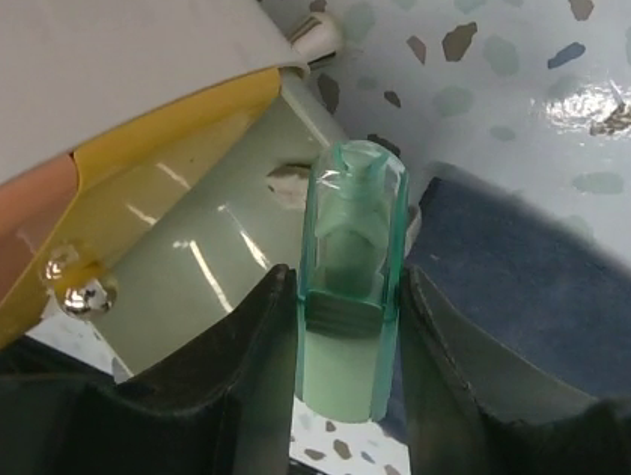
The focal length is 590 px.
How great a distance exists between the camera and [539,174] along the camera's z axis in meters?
0.26

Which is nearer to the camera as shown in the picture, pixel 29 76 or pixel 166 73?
pixel 29 76

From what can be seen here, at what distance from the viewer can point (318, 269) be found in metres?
0.13

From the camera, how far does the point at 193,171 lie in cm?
21.7

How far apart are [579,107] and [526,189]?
1.81 inches

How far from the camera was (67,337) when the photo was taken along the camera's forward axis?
1.921ft

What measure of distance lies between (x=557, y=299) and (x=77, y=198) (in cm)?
21.8

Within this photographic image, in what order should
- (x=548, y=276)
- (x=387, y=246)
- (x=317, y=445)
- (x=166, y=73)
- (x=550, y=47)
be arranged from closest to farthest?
(x=387, y=246) → (x=166, y=73) → (x=550, y=47) → (x=548, y=276) → (x=317, y=445)

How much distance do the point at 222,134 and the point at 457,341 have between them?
124 mm

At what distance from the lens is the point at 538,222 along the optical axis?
270mm

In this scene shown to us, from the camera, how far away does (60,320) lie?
577 millimetres

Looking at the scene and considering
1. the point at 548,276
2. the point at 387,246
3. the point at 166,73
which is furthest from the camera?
the point at 548,276

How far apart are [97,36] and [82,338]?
0.47 metres

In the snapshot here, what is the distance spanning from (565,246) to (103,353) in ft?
1.45

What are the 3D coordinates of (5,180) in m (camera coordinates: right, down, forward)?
(-0.066, -0.012, 0.129)

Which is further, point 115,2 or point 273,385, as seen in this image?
point 115,2

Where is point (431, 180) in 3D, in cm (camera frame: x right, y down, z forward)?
(5.6, -2.7, 28.0)

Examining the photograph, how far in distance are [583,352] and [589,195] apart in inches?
3.16

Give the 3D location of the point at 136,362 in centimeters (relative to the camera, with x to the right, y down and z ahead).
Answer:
(-9.9, 6.9, 33.9)

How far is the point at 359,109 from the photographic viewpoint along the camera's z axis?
11.60 inches

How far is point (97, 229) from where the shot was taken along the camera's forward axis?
0.640ft

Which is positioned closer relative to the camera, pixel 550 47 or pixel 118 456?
pixel 118 456

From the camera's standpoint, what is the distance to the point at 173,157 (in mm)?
177
